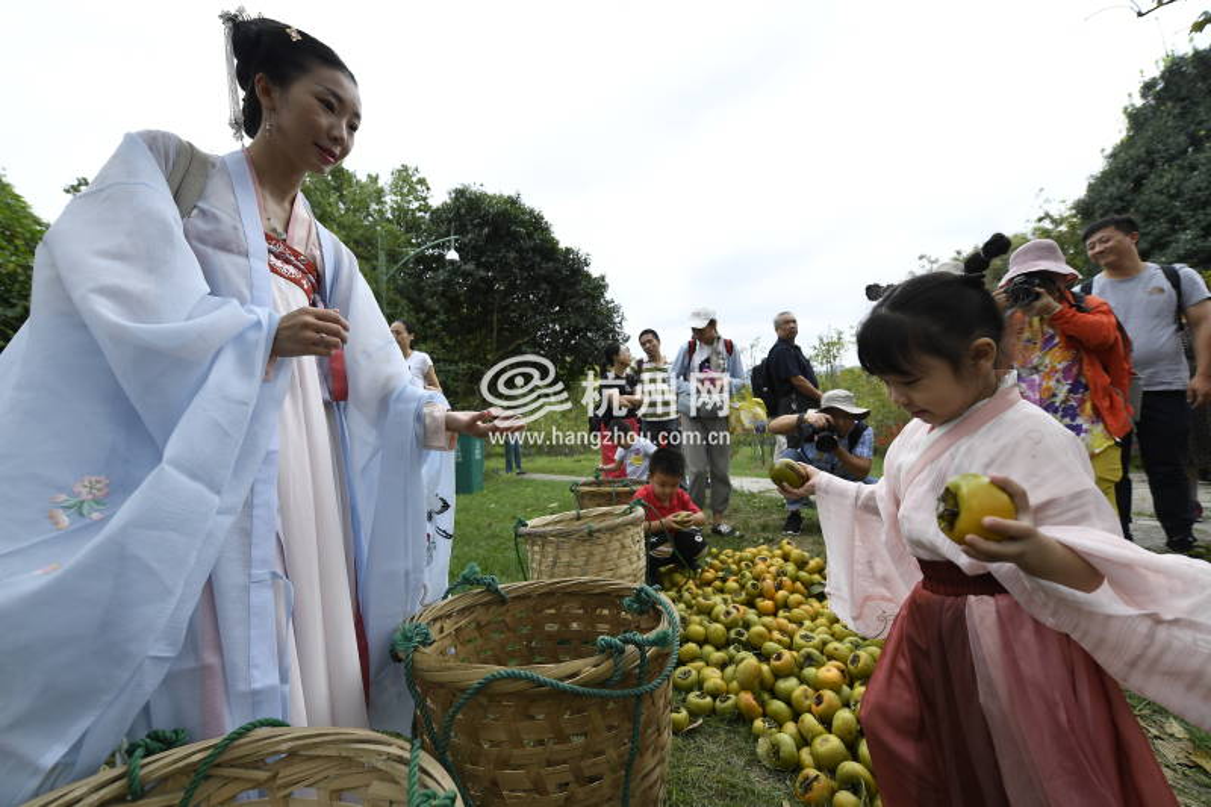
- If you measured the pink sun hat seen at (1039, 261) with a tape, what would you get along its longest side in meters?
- 0.3 meters.
